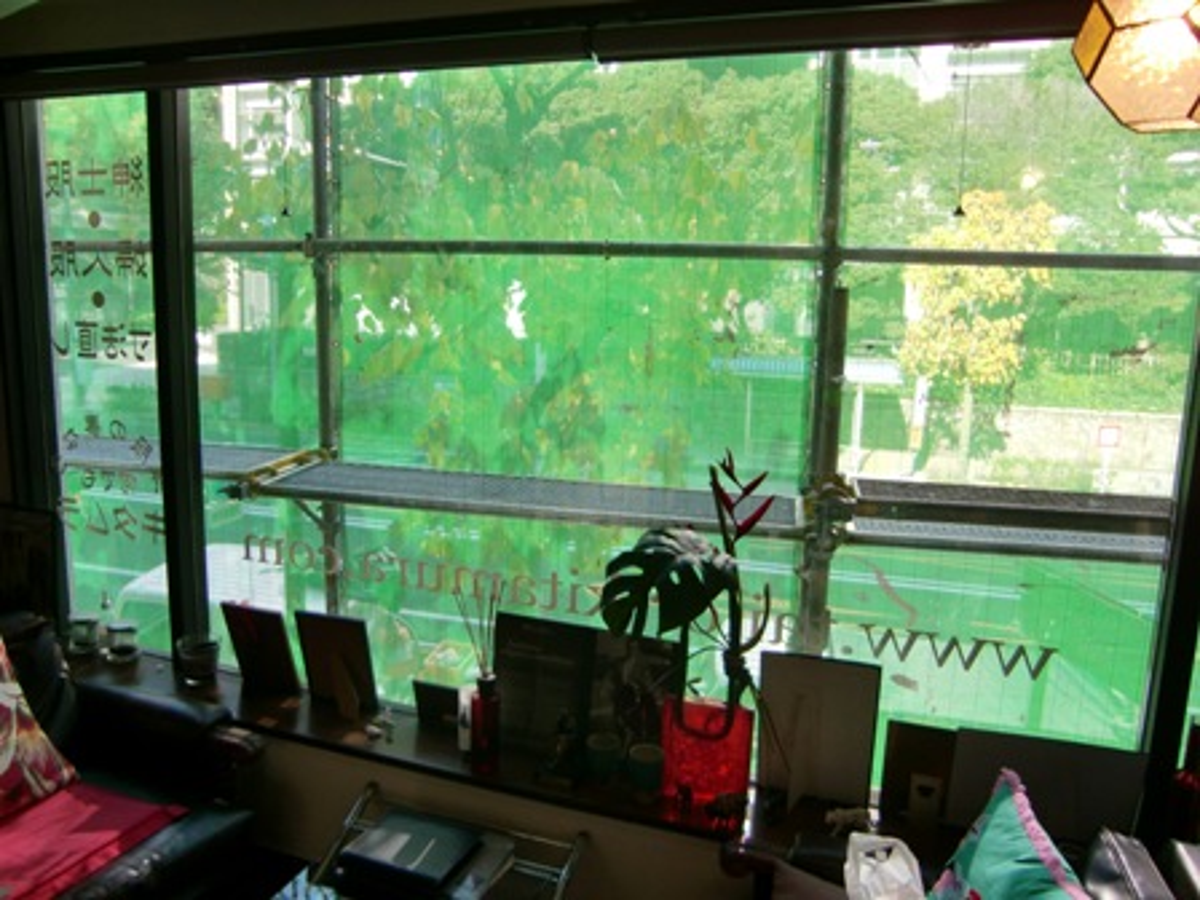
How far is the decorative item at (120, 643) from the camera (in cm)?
248.7
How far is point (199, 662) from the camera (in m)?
2.32
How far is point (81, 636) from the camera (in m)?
2.51
